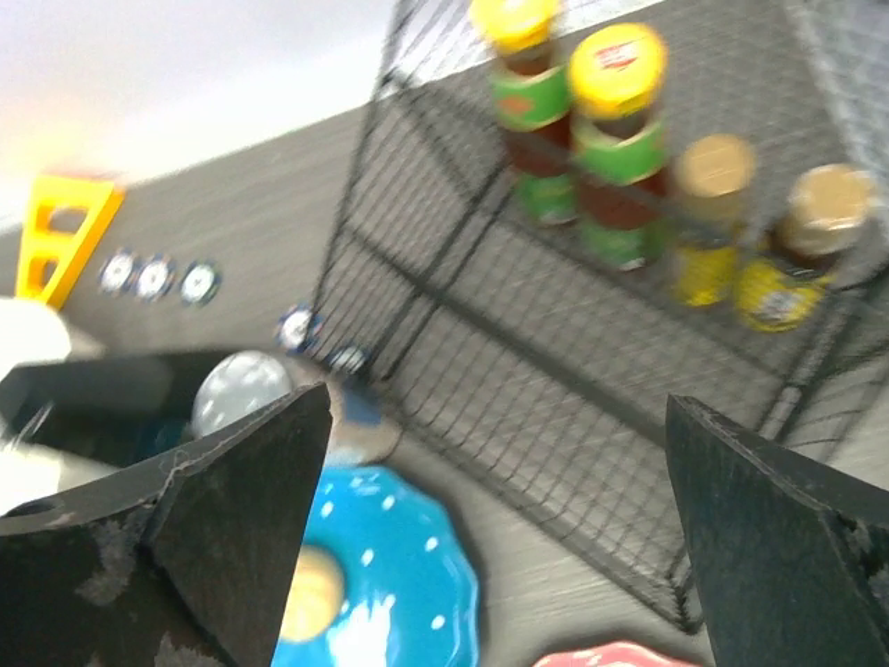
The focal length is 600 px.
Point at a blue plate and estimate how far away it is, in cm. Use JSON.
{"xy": [406, 624], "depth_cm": 40.8}
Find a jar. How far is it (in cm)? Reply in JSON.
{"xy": [618, 56], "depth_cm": 22.3}
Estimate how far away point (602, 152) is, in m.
0.257
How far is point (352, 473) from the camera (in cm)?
43.2
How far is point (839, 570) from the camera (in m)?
0.071
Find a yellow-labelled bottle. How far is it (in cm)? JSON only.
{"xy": [717, 163], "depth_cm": 24.7}
